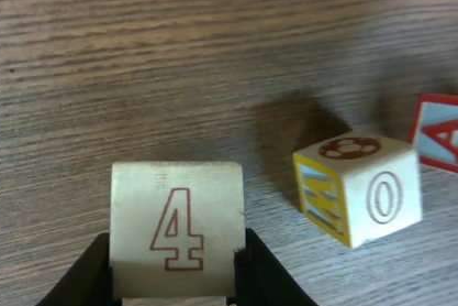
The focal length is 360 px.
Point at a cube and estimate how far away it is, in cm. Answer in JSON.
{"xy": [358, 181], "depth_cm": 11.6}
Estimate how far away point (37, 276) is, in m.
0.13
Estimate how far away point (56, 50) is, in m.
0.12
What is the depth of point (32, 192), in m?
0.12
